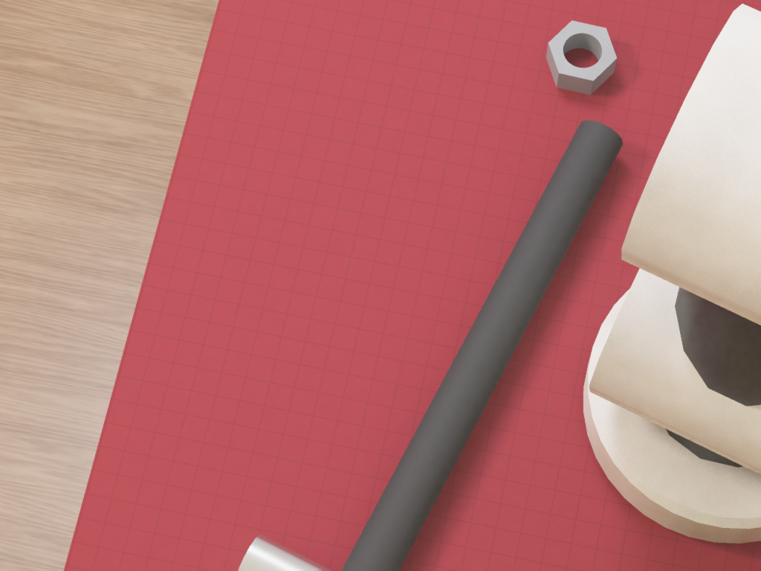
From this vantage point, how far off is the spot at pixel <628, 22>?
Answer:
1.199 meters or so.
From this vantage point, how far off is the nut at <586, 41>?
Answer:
1.185 meters or so.
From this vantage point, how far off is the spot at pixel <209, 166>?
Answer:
1.167 meters or so.
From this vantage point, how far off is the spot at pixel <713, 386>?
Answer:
0.982 meters or so.
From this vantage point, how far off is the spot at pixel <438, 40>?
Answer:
1.195 meters or so.
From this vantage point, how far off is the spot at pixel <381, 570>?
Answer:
1.064 meters or so.
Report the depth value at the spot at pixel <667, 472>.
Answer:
Close to 1.070 meters.
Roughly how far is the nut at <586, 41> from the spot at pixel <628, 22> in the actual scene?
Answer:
Somewhere around 0.030 meters.
